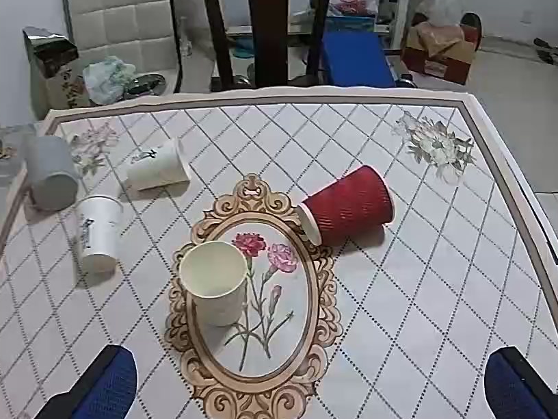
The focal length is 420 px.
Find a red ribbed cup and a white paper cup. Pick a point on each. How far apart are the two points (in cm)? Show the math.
Red ribbed cup: at (349, 206), depth ≈ 55.5 cm
White paper cup: at (214, 281), depth ≈ 45.0 cm
Difference in the image plane ≈ 17.8 cm
Depth difference = 55.5 - 45.0 = 10.5 cm
Straight-line distance = √(difference in the image plane² + depth difference²) = √(17.8² + 10.5²) = 20.7 cm
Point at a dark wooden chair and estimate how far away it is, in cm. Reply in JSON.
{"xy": [269, 11], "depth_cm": 126.4}
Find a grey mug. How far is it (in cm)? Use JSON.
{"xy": [48, 173], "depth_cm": 56.8}
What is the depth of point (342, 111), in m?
0.792
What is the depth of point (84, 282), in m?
0.539
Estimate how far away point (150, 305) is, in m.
0.524
